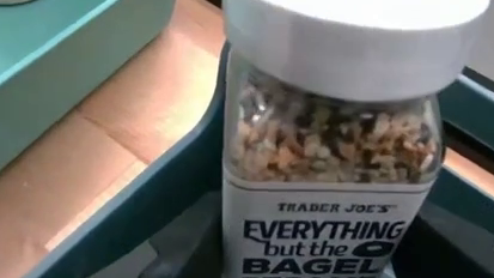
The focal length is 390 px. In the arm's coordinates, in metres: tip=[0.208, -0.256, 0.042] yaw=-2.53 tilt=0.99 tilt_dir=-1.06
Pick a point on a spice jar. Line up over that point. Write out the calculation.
Spice jar: at (354, 7)
Spot straight below the gripper: (303, 210)
Offset right in the image: about -0.009 m (measured in the arm's xy plane; from this camera angle, the point appears right of the landing spot)
Offset up in the image: about -0.002 m
Image right, in the arm's axes = (cos(yaw), sin(yaw)) = (cos(-2.53), sin(-2.53)) = (-0.819, -0.574)
Image up, in the arm's axes = (-sin(yaw), cos(yaw)) = (0.574, -0.819)
Move = offset right * image right + offset up * image up = -0.009 * (-0.819, -0.574) + (-0.002) * (0.574, -0.819) = (0.006, 0.007) m
New position = tip + move = (0.208, -0.256) + (0.006, 0.007) = (0.214, -0.249) m
Length of the move = sqrt(0.006^2 + 0.007^2) = 0.009 m
Lined up before moving (within 0.02 m)? 0.009 < 0.02, so yes
